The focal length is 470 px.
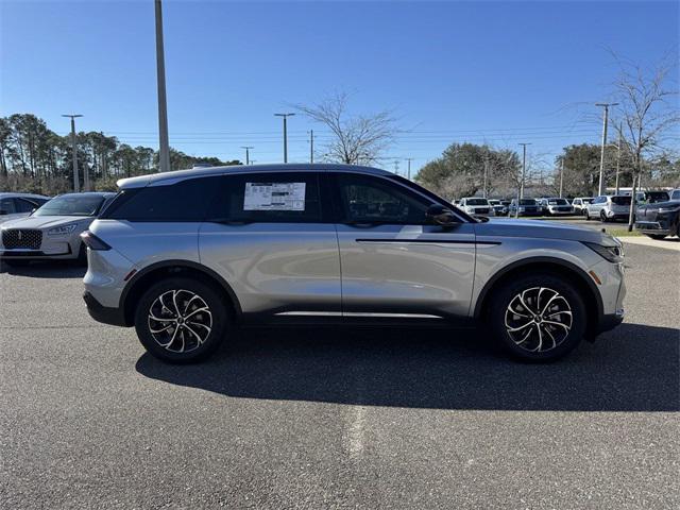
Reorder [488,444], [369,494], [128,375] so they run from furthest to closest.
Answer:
1. [128,375]
2. [488,444]
3. [369,494]

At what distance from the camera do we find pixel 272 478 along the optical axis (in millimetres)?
2684

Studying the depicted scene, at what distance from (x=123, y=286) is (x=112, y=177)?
81.1 metres

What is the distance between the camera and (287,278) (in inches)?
170

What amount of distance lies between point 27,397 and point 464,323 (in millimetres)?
3693

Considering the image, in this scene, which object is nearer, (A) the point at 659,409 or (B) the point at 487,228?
(A) the point at 659,409

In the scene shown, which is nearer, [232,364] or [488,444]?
[488,444]

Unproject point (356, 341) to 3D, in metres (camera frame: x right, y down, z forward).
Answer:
(0.18, 0.92, 5.07)

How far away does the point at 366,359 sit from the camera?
178 inches

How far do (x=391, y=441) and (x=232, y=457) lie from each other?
1.01 metres

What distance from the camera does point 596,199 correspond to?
1265 inches

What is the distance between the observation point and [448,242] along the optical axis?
4207 mm

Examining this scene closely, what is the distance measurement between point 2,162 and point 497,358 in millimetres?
80481

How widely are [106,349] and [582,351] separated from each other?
484 centimetres

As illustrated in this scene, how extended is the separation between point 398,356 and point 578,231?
6.72 feet

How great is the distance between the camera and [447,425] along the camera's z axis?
328 cm

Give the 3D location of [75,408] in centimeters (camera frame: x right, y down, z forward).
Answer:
(-199, 115, 357)

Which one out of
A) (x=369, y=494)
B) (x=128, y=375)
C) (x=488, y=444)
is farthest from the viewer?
(x=128, y=375)

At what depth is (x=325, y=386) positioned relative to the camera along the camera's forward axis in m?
3.93

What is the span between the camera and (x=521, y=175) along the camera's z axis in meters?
53.8

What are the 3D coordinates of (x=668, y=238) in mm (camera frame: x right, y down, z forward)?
(11210, -561, 16188)

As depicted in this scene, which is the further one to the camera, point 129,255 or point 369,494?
point 129,255

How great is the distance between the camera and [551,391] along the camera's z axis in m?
3.79
